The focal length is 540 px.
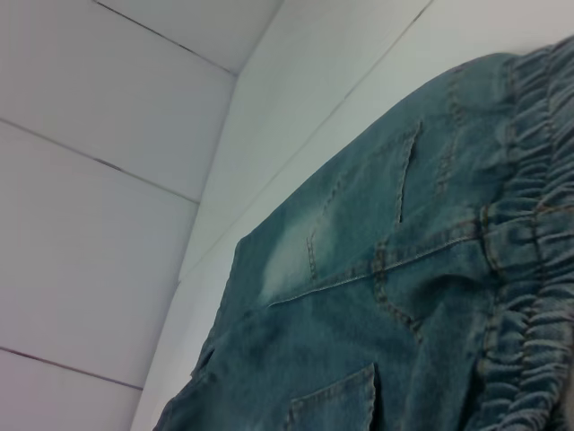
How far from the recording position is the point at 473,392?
0.244 meters

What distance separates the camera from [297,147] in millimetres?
674

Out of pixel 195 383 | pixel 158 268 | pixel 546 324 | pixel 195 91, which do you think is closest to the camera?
pixel 546 324

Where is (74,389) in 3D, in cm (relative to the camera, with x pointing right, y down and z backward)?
(-35.5, 28.2, -89.7)

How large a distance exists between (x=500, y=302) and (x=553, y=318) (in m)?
0.028

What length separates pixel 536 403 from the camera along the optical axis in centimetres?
21.6

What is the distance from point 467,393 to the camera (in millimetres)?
246

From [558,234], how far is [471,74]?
0.509ft

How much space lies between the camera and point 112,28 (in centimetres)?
119.5

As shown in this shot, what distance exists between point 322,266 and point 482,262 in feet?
0.630

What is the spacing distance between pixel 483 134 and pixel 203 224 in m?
0.770

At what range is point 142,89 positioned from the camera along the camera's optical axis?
1.174 metres

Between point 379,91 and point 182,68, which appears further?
point 182,68

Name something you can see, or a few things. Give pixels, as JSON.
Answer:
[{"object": "elastic band", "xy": [529, 297]}]

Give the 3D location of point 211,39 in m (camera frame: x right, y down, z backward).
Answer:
(-0.187, -0.410, -1.260)

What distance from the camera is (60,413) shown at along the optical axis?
0.875 meters

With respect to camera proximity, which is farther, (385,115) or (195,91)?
(195,91)

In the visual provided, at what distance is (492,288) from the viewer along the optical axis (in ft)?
0.830
